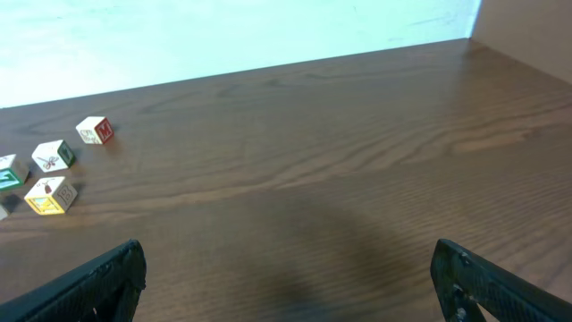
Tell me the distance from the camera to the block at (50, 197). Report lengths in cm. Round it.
In this image, the depth of the block at (50, 197) is roughly 31 cm.
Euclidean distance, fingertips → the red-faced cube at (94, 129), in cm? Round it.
The gap between the jaw tips and the red-faced cube at (94, 129) is about 42 cm.
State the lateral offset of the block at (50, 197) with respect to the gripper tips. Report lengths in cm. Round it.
Lining my fingers up with the block at (50, 197) takes a sideways move of 25 cm left.
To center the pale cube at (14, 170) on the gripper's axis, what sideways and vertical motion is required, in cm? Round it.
To line the gripper up with the pale cube at (14, 170) in its own frame, it should move 34 cm left and 9 cm down.
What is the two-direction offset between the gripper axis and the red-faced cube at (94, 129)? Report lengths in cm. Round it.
Aligning the claw with the red-faced cube at (94, 129) in the tool frame takes 27 cm left and 6 cm down.
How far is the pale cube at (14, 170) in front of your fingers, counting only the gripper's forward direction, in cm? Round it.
Ignoring sideways offset, the pale cube at (14, 170) is ahead of the fingertips along the gripper's pointing direction by 25 cm.
